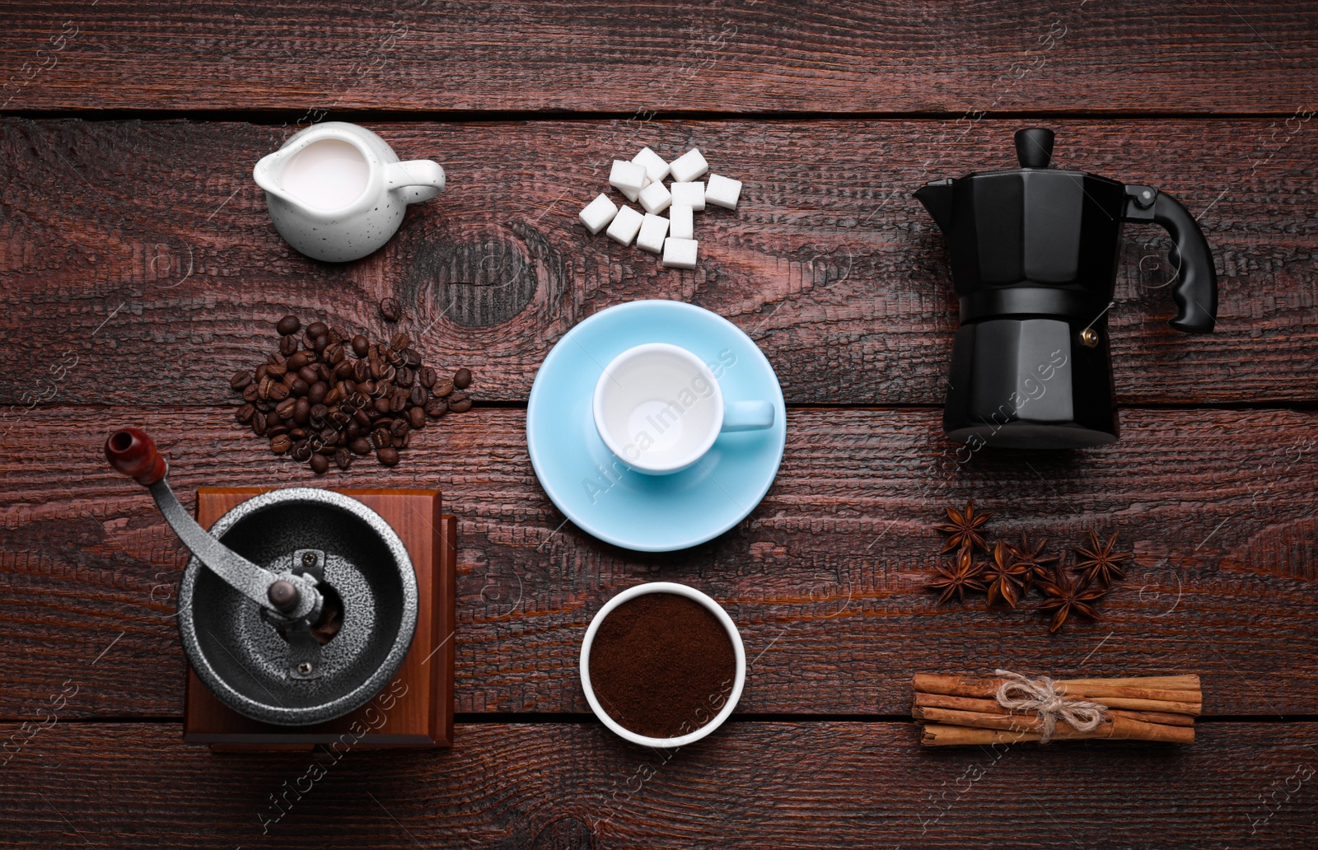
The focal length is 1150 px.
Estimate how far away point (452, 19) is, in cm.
64.2
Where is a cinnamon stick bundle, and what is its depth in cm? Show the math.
Location: (1003, 724)
Endpoints: (911, 711), (1201, 708)
Size in the image = sqrt((1201 - 911)^2 + (711 - 708)^2) = 290 px
Real size: about 14.8 cm
Distance = focal length * real size / size in the image = 1150 * 14.8 / 290 = 58.7 cm
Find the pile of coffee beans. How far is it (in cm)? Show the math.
Location: (343, 394)
Endpoints: (230, 386), (467, 394)
Size in the image = sqrt((467 - 230)^2 + (394 - 386)^2) = 237 px
Real size: about 12.6 cm
Distance = focal length * real size / size in the image = 1150 * 12.6 / 237 = 61.1 cm
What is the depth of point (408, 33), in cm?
64.1
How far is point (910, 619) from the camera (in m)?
0.608
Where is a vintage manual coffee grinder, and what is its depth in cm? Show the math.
Location: (309, 610)
Endpoints: (105, 455), (451, 713)
Size in the image = sqrt((451 - 105)^2 + (713 - 455)^2) = 432 px
Real size: about 19.8 cm
Distance = focal length * real size / size in the image = 1150 * 19.8 / 432 = 52.7 cm
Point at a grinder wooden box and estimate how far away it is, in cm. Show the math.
Location: (413, 680)
Endpoints: (270, 749), (455, 520)
Size in the image = sqrt((455 - 270)^2 + (749 - 520)^2) = 294 px
Real size: about 14.1 cm
Distance = focal length * real size / size in the image = 1150 * 14.1 / 294 = 55.2 cm
